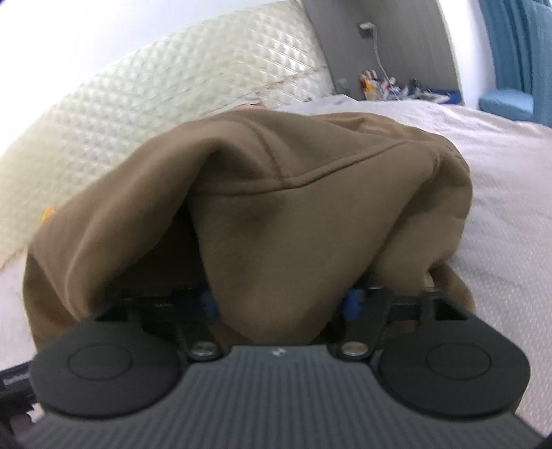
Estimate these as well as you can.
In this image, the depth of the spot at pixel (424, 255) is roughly 4.8in.
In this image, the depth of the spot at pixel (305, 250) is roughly 4.1in.
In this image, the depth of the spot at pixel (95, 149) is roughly 26.7in.
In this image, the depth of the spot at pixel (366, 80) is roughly 38.7in.
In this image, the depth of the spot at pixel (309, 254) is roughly 4.1in.
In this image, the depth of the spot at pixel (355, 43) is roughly 38.0in.
